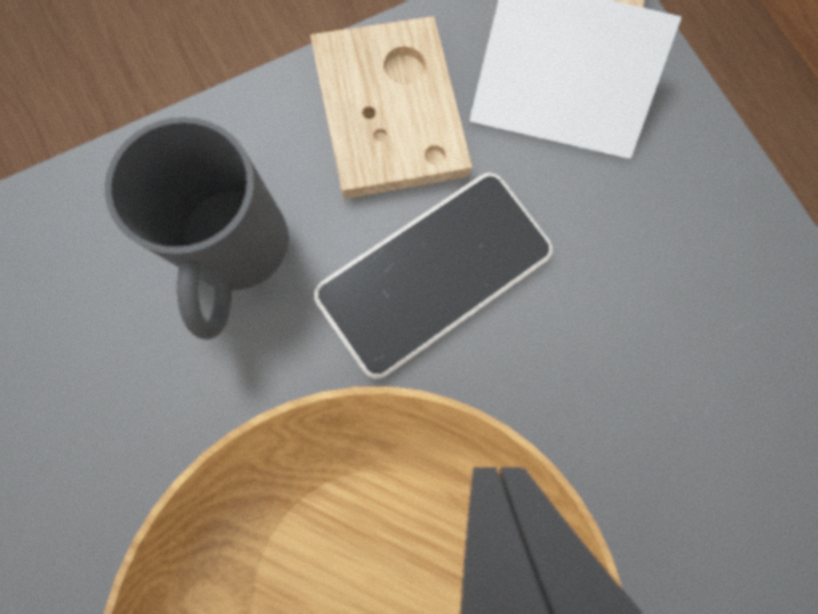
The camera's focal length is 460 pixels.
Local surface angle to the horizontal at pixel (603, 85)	29 degrees
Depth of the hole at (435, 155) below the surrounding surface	0.7 centimetres
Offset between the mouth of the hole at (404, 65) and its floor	0.9 centimetres
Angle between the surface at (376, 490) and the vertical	90 degrees
